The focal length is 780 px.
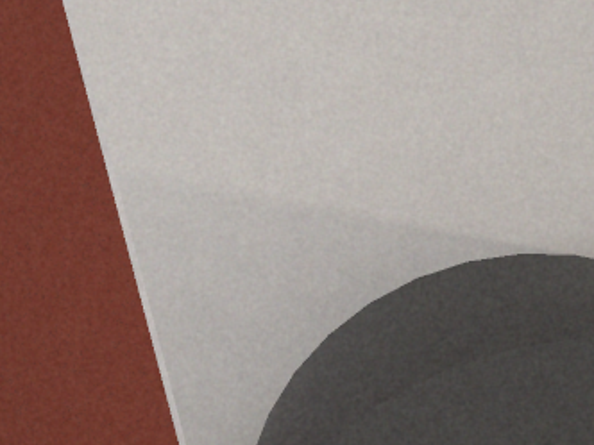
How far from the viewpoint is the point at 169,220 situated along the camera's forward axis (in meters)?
0.148

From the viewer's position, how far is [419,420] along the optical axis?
100 millimetres

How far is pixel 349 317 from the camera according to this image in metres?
0.148

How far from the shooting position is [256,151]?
0.144 meters

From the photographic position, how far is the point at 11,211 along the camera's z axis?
104.8cm

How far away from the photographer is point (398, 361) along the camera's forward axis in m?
0.111

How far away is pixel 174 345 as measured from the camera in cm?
15.2
